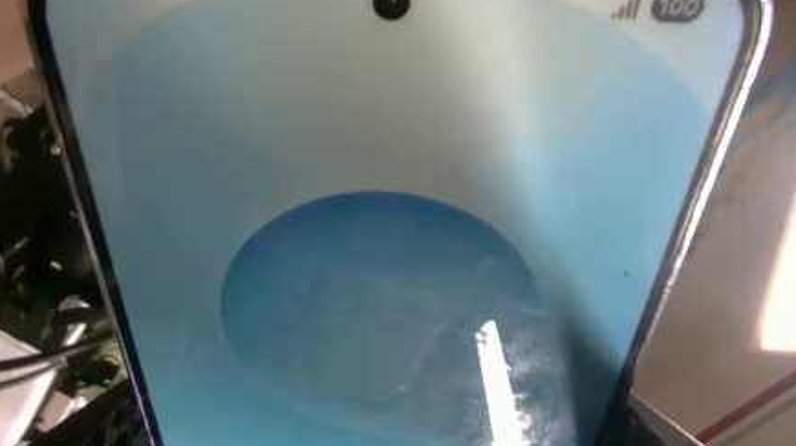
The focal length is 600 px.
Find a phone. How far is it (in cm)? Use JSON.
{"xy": [394, 125], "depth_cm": 6.1}
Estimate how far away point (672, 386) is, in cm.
220.2
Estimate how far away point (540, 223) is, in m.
0.067
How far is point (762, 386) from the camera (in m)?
1.894
